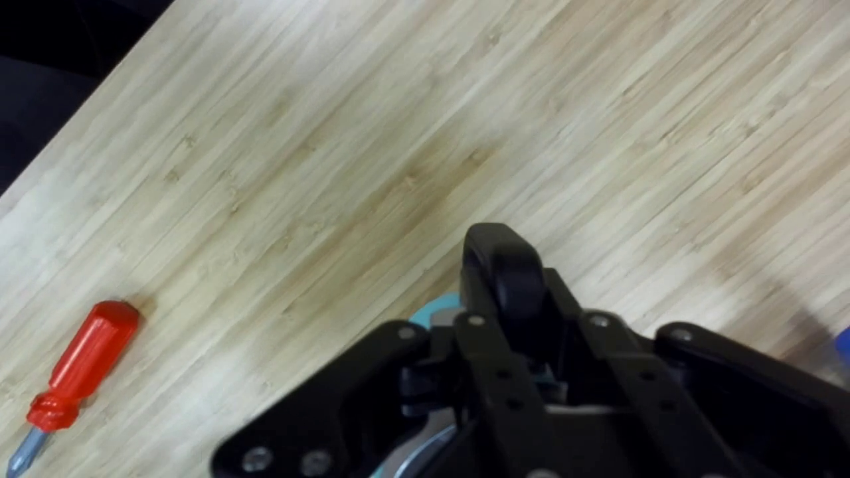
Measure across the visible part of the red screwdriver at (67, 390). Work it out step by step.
True size ~ 2.0 cm
Endpoints: (50, 379), (82, 400)
Size in pixels = sqrt((82 - 50)**2 + (400 - 379)**2) = 38 px
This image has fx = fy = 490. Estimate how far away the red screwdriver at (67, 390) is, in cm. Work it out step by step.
Depth = focal length * true size / size in pixels = 490 * 2.0 / 38 = 25.8 cm
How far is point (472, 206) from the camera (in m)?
0.27
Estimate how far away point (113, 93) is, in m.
0.26
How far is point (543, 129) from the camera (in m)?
0.26
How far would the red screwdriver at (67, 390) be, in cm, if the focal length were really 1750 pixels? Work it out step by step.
Depth = focal length * true size / size in pixels = 1750 * 2.0 / 38 = 92.1 cm
